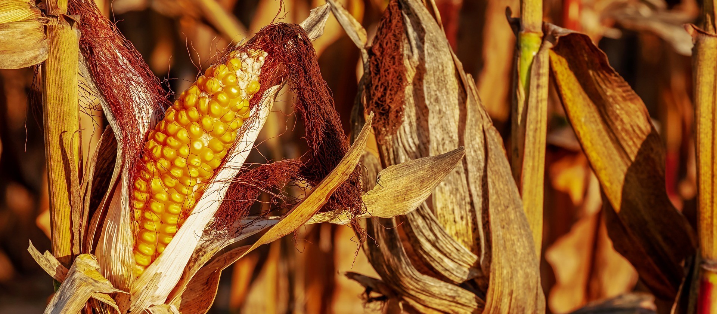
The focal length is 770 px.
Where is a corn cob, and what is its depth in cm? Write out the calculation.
Location: (189, 149)
Opposite edges: (135, 272), (251, 50)
Size in the image = √((251 - 135)² + (272 - 50)²) = 250 px
Real size ≈ 16.0 cm
Distance = focal length · real size / size in the image = 770 · 16.0 / 250 = 49.3 cm
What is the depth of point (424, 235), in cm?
63.4
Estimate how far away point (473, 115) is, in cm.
63.2
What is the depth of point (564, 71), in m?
0.676
